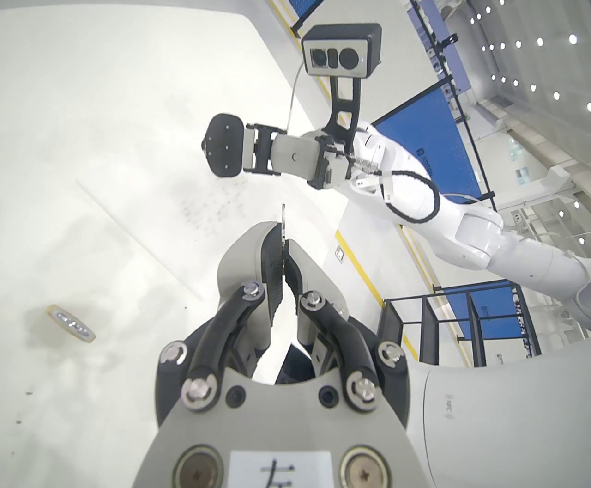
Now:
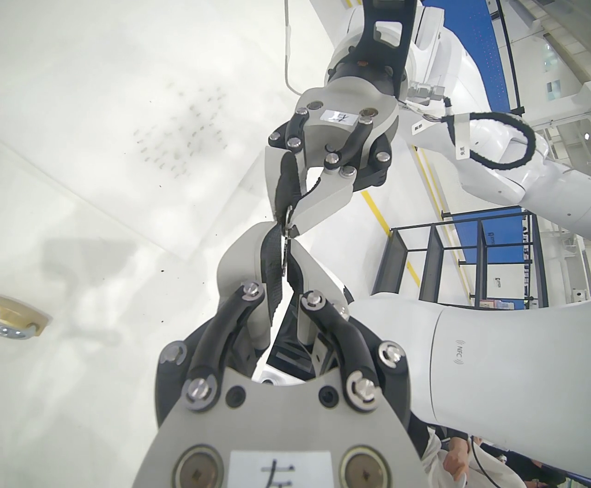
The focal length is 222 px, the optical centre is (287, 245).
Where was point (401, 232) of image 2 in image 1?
[394, 303]
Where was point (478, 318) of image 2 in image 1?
[467, 373]
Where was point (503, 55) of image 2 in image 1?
[469, 151]
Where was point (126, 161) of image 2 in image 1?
[175, 221]
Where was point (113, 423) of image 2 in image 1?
[120, 448]
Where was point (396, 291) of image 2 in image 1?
hidden
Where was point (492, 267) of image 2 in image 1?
[492, 343]
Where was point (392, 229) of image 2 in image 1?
[385, 300]
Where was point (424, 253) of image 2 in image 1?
[419, 326]
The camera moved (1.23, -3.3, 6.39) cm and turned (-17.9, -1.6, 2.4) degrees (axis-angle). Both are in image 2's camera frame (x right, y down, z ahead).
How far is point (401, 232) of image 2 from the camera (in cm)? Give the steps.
Same point in image 1: (394, 303)
Lens distortion: small
Without the rotation = (394, 303) rotated by (17.9, 1.6, -2.4) degrees = (399, 228)
Shift in y = 228 - 232 = -4 px, too small to triangulate
Depth by eye ~ 269.1 cm
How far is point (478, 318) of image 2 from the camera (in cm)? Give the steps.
Same point in image 1: (467, 373)
Lens distortion: too large to triangulate
Depth by eye ~ 38.3 cm
